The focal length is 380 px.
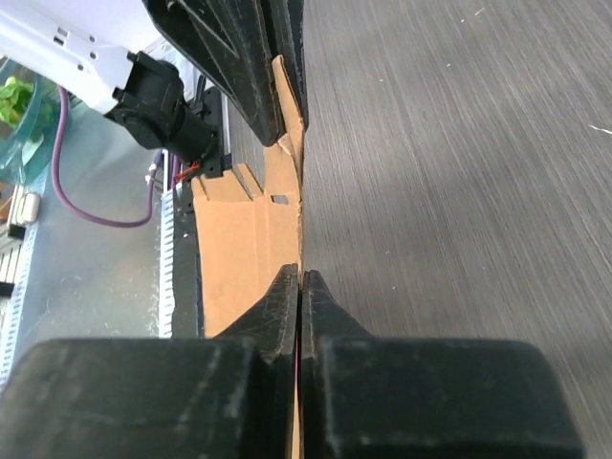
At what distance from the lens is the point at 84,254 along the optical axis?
60.3 centimetres

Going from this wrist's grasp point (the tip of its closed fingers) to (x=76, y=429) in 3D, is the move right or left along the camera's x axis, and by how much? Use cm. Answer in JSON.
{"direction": "left", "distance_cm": 1.6}

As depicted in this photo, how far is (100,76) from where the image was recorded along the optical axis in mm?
381

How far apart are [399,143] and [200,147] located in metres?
0.27

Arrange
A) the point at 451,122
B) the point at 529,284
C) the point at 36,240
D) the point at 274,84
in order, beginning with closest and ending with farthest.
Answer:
1. the point at 274,84
2. the point at 529,284
3. the point at 451,122
4. the point at 36,240

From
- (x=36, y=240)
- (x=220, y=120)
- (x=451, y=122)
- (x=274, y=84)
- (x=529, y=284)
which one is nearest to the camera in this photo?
(x=274, y=84)

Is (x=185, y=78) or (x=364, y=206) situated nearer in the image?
(x=364, y=206)

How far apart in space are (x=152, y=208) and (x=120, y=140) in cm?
19.4

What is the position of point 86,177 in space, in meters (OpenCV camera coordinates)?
(-0.405, -0.095, 0.681)

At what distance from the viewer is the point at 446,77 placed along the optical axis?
0.39 metres

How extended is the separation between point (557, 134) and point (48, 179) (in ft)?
2.83

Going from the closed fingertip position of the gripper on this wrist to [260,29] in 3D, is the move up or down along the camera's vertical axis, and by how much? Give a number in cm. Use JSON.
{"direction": "up", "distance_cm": 9.0}

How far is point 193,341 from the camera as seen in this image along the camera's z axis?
3.4 cm

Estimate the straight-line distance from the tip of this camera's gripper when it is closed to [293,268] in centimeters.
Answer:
0.9

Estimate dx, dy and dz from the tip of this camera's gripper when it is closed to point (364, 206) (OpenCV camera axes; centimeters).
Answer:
(6.2, -4.2, 23.5)

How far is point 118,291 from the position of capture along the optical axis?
53.2 cm

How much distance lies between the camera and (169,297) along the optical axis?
477 millimetres

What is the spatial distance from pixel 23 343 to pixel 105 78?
48.9 cm

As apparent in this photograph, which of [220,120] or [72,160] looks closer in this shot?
[220,120]

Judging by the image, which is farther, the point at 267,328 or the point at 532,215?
the point at 532,215

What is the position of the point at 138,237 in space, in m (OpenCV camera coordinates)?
(-0.249, 0.013, 0.549)

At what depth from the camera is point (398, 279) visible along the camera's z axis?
0.34 m

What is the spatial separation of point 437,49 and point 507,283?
0.850 feet

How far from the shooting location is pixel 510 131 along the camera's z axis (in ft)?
1.10

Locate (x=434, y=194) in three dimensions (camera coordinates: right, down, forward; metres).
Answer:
(0.120, -0.033, 0.352)

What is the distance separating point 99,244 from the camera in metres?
0.59

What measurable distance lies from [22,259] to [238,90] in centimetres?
75.8
